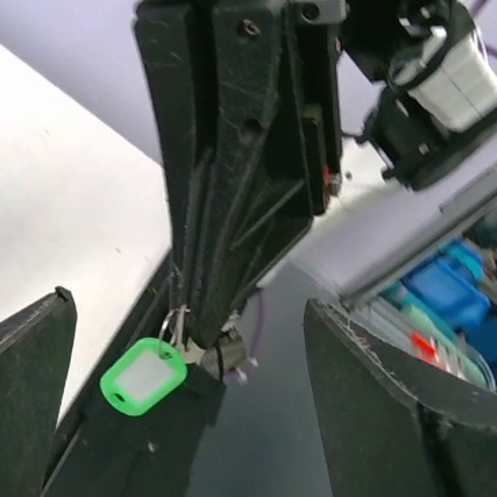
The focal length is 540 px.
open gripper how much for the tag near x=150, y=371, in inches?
About 0.8 in.

